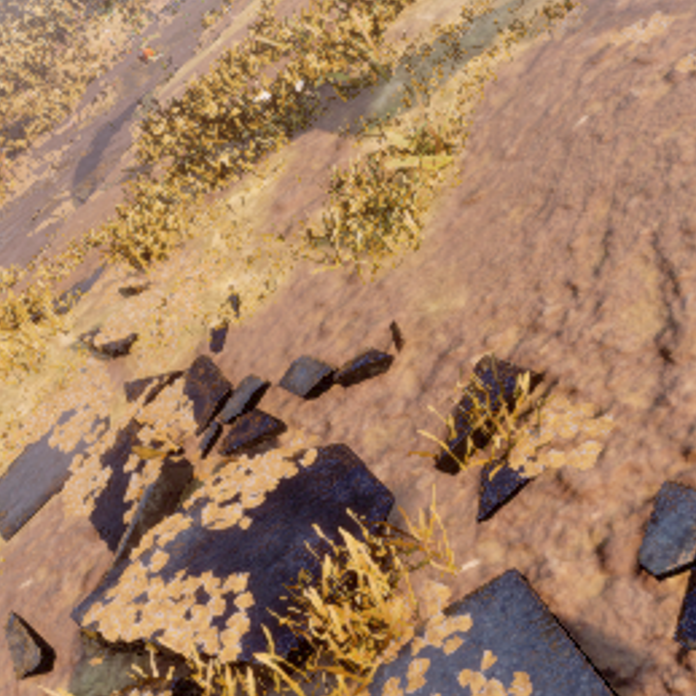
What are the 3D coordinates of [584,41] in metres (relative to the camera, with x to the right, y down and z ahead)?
(2.70, -3.45, 9.72)

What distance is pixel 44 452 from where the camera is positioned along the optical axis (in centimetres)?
1049

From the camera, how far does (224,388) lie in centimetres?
893

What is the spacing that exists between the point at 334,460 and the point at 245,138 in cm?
877

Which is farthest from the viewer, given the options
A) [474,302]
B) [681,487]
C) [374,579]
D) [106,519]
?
[106,519]

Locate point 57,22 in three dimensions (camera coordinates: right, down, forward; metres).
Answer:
(-12.26, -13.81, 38.55)

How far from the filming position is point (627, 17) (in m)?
9.53

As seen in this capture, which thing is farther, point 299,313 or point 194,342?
point 194,342

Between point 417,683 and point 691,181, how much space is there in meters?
4.32

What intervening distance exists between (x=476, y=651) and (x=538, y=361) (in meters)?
2.50

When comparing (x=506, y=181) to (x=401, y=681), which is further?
(x=506, y=181)

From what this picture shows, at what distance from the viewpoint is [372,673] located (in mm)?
5077

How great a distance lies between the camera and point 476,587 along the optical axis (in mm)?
5313

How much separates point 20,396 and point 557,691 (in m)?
9.28

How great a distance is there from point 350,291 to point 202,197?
5.07m

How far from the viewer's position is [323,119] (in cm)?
1305

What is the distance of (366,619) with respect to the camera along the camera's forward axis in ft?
18.1

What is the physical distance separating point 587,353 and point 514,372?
56 centimetres

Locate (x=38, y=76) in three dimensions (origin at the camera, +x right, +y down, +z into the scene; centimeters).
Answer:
(-1227, -1081, 3615)

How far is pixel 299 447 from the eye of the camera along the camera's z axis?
7523mm

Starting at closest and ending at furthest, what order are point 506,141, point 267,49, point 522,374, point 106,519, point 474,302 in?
point 522,374, point 474,302, point 106,519, point 506,141, point 267,49

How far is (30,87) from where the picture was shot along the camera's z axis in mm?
36086

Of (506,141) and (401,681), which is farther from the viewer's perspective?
(506,141)
